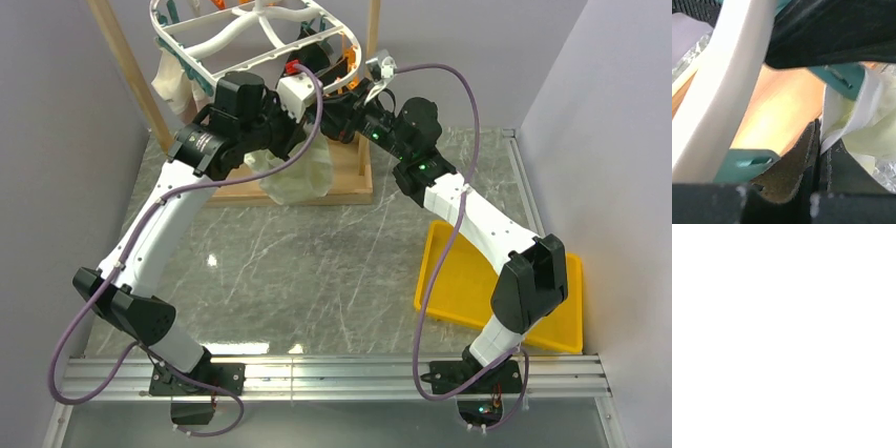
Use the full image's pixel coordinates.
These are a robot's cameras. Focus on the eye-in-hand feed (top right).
Q1. Depth of point (x=735, y=6) from the viewer?
A1. Its depth is about 6.9 cm.

Q2. Is point (x=787, y=34) nearer to the camera than point (x=857, y=91), or the other way round?
A2. Should be point (x=787, y=34).

Q3. Estimate the real-world distance between point (x=823, y=178) and point (x=771, y=99).
A3. About 45.6 cm.

